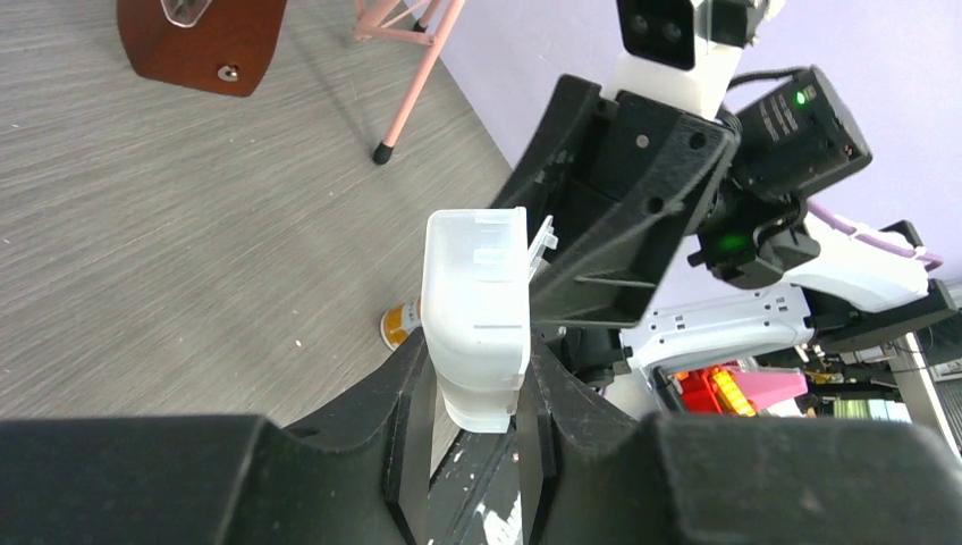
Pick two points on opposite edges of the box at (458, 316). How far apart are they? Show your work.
Real size ≈ 2.3 cm
Edge pixels: (420, 313), (528, 322)
Size in the image = √((528 - 420)² + (322 - 313)²) = 108 px
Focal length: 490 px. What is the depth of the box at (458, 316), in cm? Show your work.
Depth = focal length · real size / size in the image = 490 · 2.3 / 108 = 10.4 cm
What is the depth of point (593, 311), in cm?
23.6
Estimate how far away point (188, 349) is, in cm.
37.5
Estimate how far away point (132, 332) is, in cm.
35.0
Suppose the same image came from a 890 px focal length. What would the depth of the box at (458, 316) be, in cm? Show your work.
Depth = focal length · real size / size in the image = 890 · 2.3 / 108 = 19.0 cm
